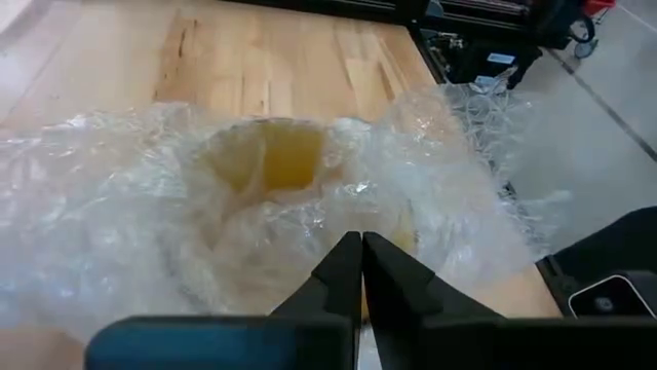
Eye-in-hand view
Looking at the spot at pixel (222,84) and the spot at pixel (197,326), what sits nearer the lens is the spot at pixel (197,326).
